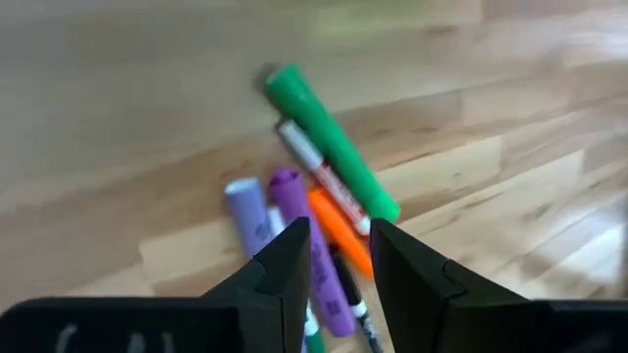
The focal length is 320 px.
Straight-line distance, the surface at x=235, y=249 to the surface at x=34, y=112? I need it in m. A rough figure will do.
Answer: ~0.11 m
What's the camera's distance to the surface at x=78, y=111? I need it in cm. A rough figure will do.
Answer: Around 13 cm.
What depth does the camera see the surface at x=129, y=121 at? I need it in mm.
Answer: About 139 mm from the camera.
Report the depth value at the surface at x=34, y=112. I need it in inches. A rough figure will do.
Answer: Roughly 5 in.
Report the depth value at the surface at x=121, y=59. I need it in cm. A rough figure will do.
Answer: 13 cm.
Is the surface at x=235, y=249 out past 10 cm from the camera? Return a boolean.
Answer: true
